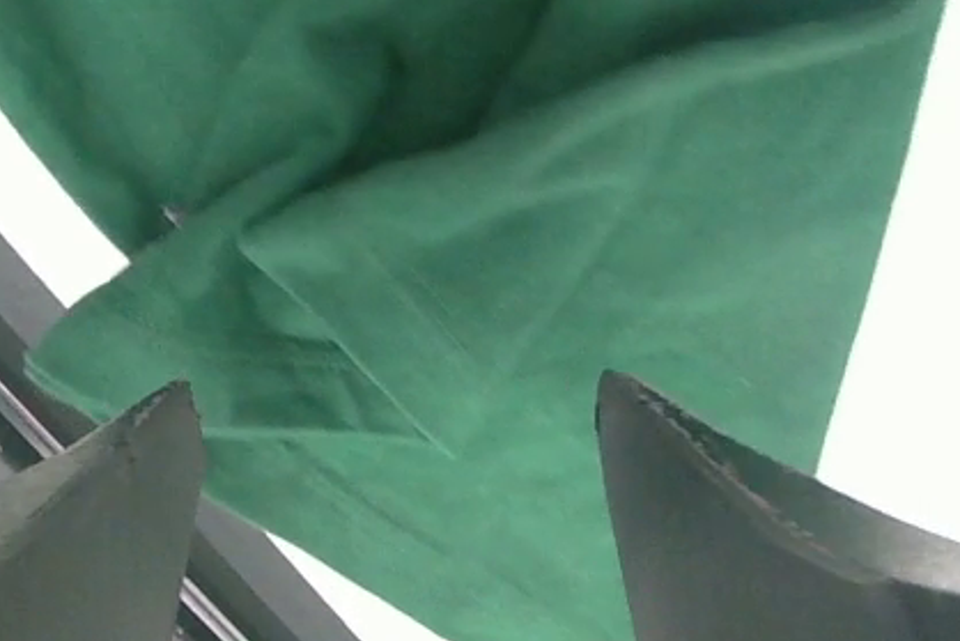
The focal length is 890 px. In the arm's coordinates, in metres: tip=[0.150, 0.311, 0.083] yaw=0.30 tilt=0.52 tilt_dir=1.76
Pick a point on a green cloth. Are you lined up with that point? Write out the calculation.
Green cloth: at (508, 44)
Spot straight below the gripper: (389, 288)
Error right in the image ≈ 0.026 m
Error up in the image ≈ 0.051 m
Image right, in the arm's axes = (cos(yaw), sin(yaw)) = (cos(0.30), sin(0.30)) = (0.955, 0.296)
Image up, in the arm's axes = (-sin(yaw), cos(yaw)) = (-0.296, 0.955)
Move = error right × image right + error up × image up = 0.026 × (0.955, 0.296) + 0.051 × (-0.296, 0.955) = (0.010, 0.056) m
New position = tip + move = (0.150, 0.311) + (0.010, 0.056) = (0.160, 0.367) m
Length of the move = √(0.010² + 0.056²) = 0.057 m
Lined up (within 0.02 m)? 0.057 ≥ 0.02, so no
